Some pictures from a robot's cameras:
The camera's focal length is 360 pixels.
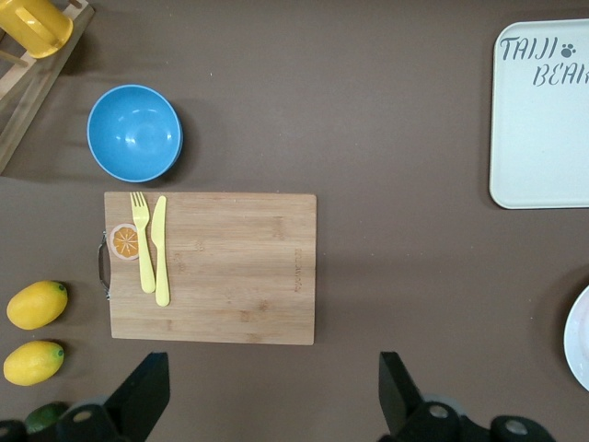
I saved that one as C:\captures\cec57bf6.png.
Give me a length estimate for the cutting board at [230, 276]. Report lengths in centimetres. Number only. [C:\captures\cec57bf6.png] 35.2
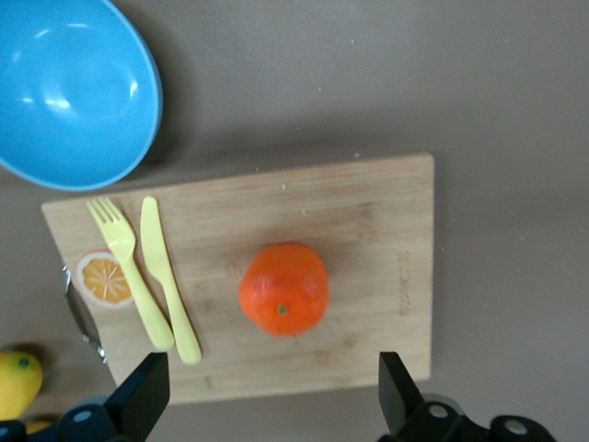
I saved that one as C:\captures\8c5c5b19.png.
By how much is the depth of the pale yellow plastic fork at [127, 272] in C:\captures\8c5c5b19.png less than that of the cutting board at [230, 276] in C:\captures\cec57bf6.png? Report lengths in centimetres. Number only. 24.3
